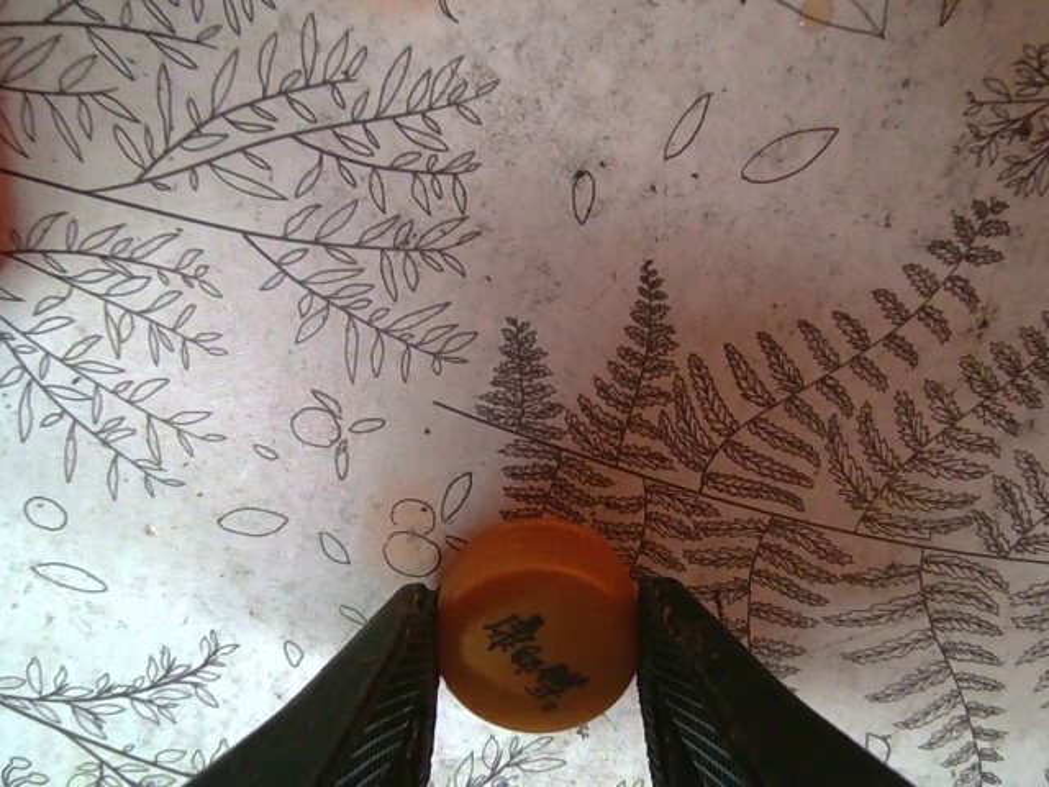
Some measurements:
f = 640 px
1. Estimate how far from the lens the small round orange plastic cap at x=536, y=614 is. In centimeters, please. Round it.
The small round orange plastic cap at x=536, y=614 lies at roughly 9 cm from the camera.
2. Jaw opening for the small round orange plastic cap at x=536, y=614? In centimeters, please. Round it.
To grasp the small round orange plastic cap at x=536, y=614, the gripper must open about 3 cm.
